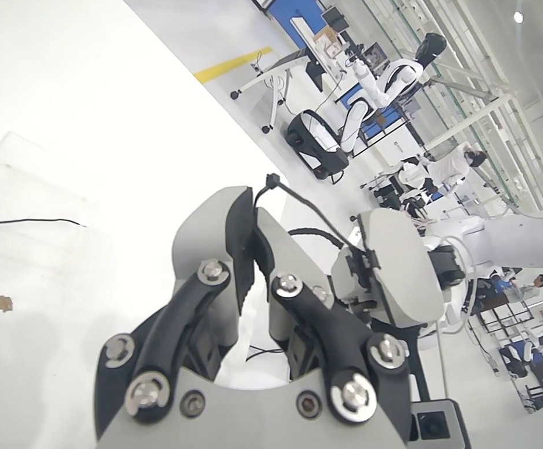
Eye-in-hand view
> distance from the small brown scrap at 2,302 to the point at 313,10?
20.4 ft
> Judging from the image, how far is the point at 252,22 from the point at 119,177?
16.7 ft
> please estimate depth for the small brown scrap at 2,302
0.6 ft
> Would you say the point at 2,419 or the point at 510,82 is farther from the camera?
the point at 510,82
